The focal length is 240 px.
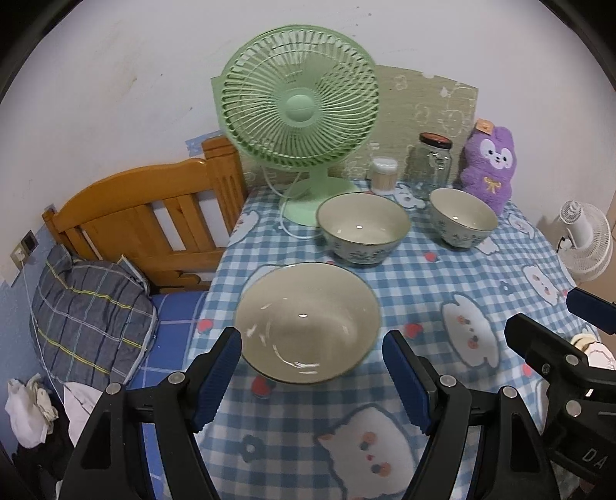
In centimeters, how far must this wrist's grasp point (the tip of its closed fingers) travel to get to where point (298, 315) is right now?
11.8

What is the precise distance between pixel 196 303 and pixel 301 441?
23.60 inches

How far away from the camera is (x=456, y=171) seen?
0.48m

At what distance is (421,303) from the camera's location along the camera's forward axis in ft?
0.92

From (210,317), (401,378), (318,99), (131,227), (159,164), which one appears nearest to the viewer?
(401,378)

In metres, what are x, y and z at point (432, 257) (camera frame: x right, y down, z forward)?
(0.192, -0.019, 0.337)

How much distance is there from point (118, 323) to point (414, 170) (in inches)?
34.55

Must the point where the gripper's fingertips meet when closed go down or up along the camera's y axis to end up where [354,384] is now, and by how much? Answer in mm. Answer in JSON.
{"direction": "down", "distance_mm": 82}

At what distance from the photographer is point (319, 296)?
243mm

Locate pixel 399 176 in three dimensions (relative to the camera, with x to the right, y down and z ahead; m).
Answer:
(0.215, -0.224, 0.514)

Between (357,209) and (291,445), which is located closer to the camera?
(291,445)

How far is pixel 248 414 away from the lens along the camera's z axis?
0.20m

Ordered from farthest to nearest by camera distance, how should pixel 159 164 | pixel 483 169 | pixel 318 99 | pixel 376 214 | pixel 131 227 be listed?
pixel 131 227 > pixel 159 164 > pixel 483 169 > pixel 376 214 > pixel 318 99

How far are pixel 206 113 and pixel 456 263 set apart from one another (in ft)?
1.86

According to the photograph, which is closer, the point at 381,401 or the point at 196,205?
the point at 381,401

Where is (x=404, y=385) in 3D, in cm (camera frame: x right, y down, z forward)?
(3.9, 4.8, 8.3)

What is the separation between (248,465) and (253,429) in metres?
0.04

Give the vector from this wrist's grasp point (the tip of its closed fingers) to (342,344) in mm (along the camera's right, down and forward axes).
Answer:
(31, 38, 92)

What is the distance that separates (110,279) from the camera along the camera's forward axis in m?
0.57

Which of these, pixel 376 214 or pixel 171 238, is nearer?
pixel 376 214

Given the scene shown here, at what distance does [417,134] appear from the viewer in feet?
1.42

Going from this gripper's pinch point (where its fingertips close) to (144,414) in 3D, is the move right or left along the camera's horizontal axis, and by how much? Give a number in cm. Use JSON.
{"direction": "left", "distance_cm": 5.9}

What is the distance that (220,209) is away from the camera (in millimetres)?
542

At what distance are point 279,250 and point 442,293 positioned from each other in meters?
0.25

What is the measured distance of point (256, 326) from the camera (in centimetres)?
21.2

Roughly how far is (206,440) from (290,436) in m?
0.09

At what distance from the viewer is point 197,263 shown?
2.260ft
